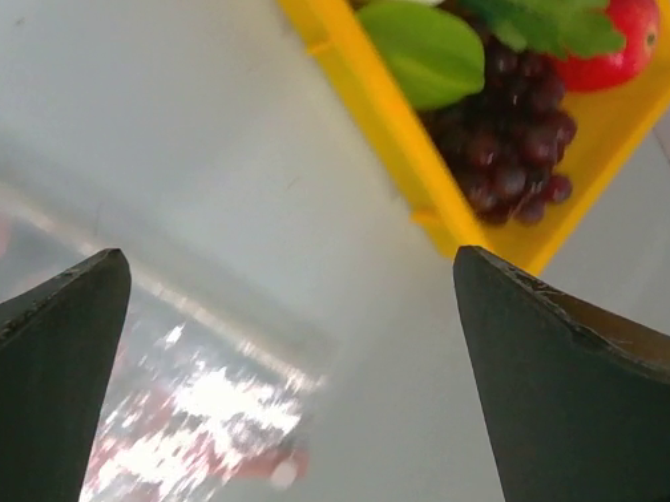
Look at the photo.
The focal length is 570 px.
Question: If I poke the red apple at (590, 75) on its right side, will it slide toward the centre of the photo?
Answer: yes

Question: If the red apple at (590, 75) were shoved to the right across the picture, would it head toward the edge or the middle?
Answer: the edge

